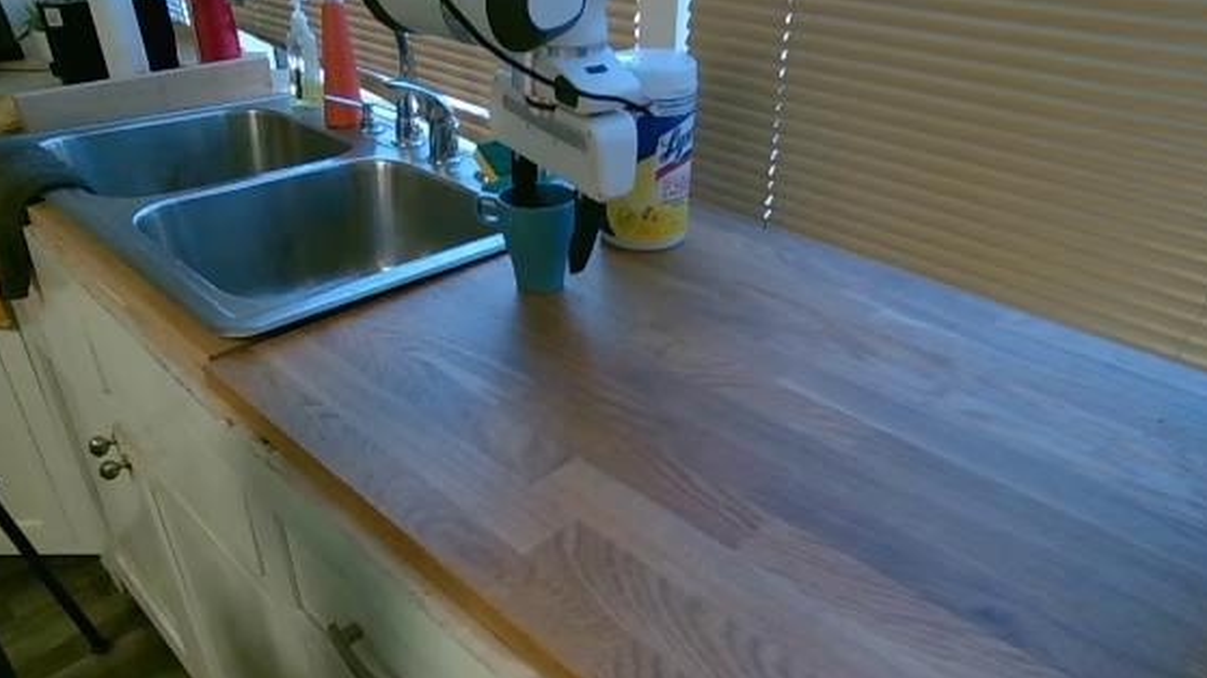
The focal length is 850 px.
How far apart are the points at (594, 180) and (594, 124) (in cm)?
5.2
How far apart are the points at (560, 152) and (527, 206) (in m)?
0.11
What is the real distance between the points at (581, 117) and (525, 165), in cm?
14.3
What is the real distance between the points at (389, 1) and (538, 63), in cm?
13.1
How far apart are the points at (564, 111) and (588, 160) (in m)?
0.05
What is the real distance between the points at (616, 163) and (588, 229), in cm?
9.3
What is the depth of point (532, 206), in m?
0.88
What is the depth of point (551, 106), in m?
0.76
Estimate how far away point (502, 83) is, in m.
0.83
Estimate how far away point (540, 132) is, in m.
0.80
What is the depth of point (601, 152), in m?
0.72
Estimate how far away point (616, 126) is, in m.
0.72
